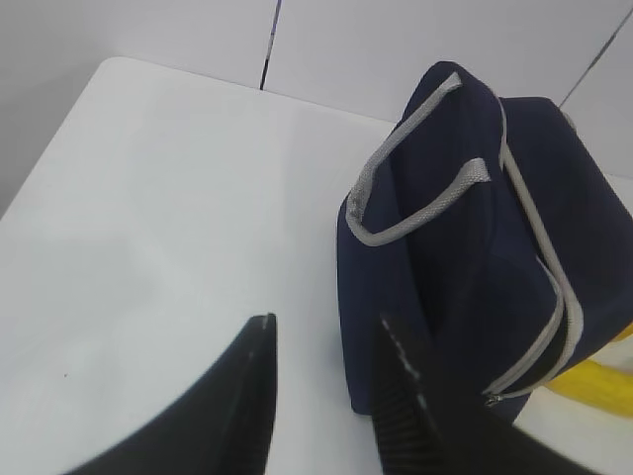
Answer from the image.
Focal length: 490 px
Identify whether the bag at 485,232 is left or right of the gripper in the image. right
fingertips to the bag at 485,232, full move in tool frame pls 8.9 cm right / 2.6 cm down / 15.1 cm forward
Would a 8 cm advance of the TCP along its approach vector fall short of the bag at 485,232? yes
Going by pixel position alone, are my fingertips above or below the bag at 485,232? below
